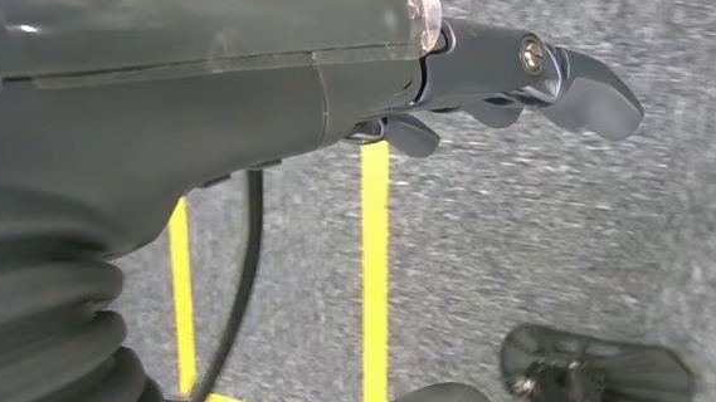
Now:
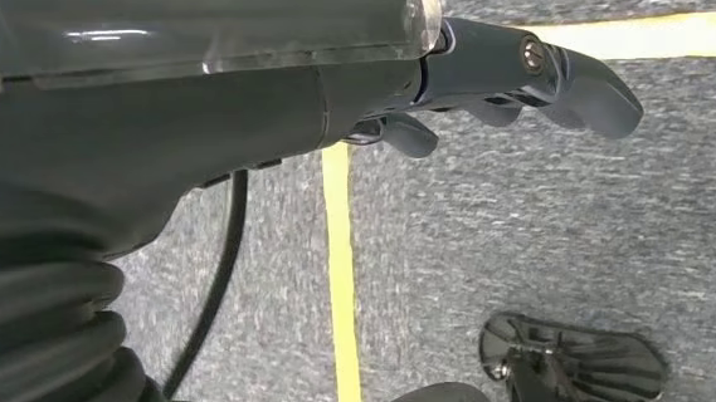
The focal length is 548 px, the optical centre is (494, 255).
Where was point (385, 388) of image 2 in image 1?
hidden
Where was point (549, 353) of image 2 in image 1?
[574, 366]
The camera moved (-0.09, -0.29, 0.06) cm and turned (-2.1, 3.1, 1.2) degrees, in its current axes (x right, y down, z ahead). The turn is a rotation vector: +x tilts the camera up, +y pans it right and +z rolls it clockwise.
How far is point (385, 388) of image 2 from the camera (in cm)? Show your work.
Same point in image 1: hidden, so can't triangulate
Depth ≈ 21.3 cm
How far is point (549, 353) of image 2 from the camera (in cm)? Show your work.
Same point in image 1: (574, 366)
Lens distortion: small
With the camera's turn undone = (574, 366) rotated by (2.1, -3.1, -1.2) degrees = (546, 343)
Shift in y = 343 - 353 = -10 px
Pixels from centre = 343 - 255 = 88 px
Depth = (focal length · move down - pixels from centre · move ahead) / shift = (548 · (-0.29) - 88 · 0.06) / (-10) = (-158.92 - 5.28) / (-10) = -164.2 / (-10) = 16.4 cm
